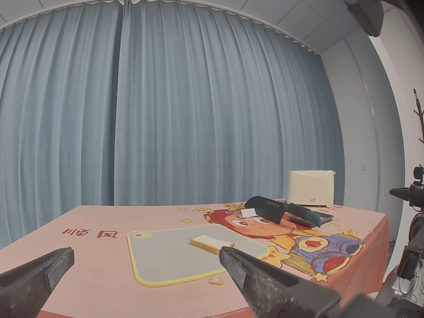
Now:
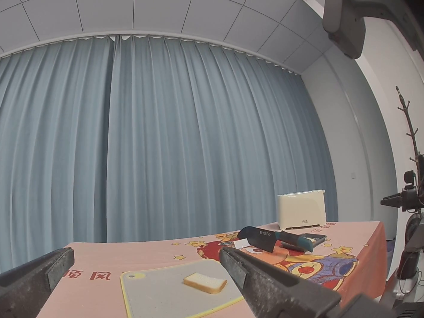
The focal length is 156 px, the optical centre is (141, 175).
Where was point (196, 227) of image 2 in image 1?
[203, 196]
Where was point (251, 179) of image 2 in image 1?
[261, 155]
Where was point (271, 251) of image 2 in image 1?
[278, 223]
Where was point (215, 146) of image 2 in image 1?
[227, 117]
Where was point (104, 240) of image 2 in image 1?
[112, 203]
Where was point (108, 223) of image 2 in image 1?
[115, 190]
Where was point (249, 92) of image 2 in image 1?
[265, 65]
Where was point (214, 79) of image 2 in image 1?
[230, 48]
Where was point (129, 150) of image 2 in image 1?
[138, 116]
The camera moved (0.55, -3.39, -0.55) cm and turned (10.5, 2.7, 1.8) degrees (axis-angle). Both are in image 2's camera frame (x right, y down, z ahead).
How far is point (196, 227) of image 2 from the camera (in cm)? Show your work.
Match in image 1: (203, 196)
Lens distortion: small
Without the rotation = (203, 196) rotated by (-10.5, -2.7, -1.8) degrees = (198, 224)
Shift in y = 224 − 227 = -3 px, too small to triangulate
Depth by eye ≈ 118.6 cm
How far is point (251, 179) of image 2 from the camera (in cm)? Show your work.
Match in image 1: (261, 155)
Lens distortion: too large to triangulate
Depth by eye ≈ 129.9 cm
